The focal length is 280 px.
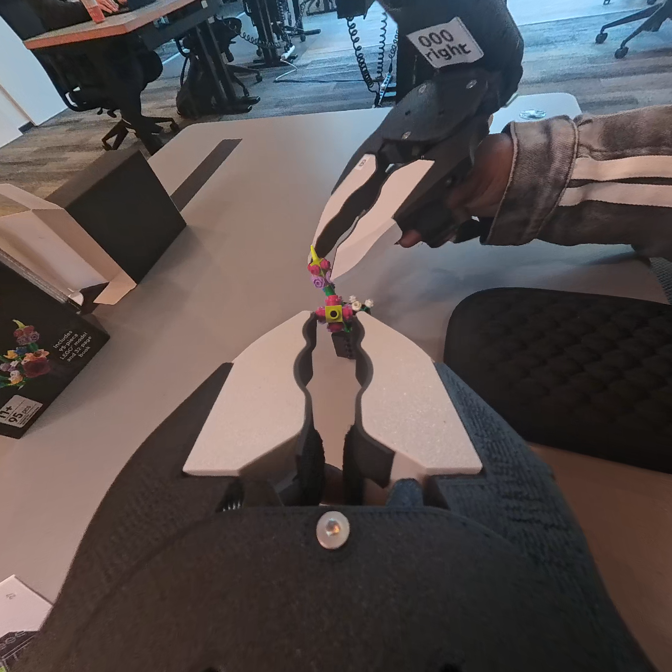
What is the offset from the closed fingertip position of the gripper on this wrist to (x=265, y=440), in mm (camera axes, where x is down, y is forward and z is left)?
(35, -75, 17)

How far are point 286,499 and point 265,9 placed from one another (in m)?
4.600

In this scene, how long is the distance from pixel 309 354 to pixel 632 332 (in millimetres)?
240

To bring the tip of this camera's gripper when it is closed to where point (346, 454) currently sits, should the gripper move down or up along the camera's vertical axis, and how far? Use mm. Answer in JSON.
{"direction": "down", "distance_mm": 94}

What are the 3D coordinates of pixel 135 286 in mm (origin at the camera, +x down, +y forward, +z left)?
(-61, 346, 246)

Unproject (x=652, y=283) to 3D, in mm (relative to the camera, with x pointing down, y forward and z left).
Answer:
(-45, 240, -270)

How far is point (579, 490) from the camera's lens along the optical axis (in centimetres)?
17.0

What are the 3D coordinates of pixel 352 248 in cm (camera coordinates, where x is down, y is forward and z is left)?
(-5.6, 18.2, -1.1)

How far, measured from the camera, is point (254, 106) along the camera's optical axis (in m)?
2.681

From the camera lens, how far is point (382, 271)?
298 mm

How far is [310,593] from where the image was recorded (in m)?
0.042

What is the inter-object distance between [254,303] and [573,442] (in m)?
0.285

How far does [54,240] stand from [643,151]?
1.678 ft

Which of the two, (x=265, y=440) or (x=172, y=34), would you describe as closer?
(x=265, y=440)

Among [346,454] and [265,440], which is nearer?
[265,440]

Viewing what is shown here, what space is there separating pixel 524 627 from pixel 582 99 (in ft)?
9.350

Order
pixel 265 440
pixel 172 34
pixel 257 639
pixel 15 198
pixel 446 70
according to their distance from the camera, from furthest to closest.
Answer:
pixel 172 34, pixel 15 198, pixel 446 70, pixel 265 440, pixel 257 639

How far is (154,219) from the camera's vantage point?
35.6 cm

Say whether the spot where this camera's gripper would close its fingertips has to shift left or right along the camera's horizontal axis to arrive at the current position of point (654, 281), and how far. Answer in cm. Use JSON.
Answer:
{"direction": "right", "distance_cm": 27.3}

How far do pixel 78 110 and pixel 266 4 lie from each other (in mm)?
2262

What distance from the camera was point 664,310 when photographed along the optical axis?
0.205 m

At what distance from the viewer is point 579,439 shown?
173 mm

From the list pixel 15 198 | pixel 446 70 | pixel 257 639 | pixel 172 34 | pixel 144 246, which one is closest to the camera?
pixel 257 639

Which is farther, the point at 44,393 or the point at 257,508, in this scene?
the point at 44,393

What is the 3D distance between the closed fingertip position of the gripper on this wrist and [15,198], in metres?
0.336

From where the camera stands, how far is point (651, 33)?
217.4 centimetres

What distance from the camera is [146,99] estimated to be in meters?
3.401
